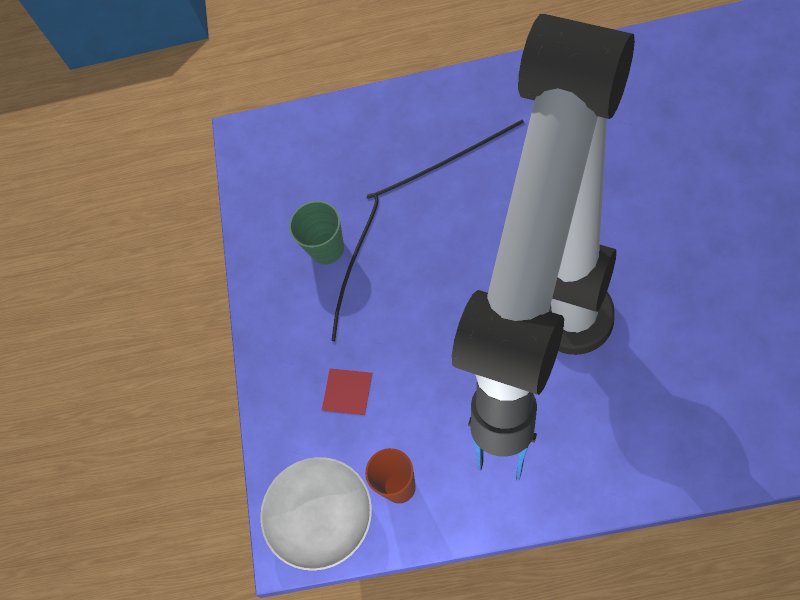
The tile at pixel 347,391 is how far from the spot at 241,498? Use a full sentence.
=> The direct distance between the spot at 241,498 and the tile at pixel 347,391 works out to 0.80m.
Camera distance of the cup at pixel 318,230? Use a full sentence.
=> In camera coordinates, the cup at pixel 318,230 has a depth of 1.90m.
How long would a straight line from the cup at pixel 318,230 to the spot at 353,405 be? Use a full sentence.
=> The cup at pixel 318,230 and the spot at 353,405 are 0.32m apart.
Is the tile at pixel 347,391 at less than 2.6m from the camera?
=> Yep.
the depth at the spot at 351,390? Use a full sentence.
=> Along the camera's viewing axis, the spot at 351,390 is 1.79m out.
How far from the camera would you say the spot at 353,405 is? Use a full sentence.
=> The camera is separated from the spot at 353,405 by 1.78m.
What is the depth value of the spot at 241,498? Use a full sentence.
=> The camera is separated from the spot at 241,498 by 2.49m.
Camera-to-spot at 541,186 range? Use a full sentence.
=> The depth of the spot at 541,186 is 1.21m.
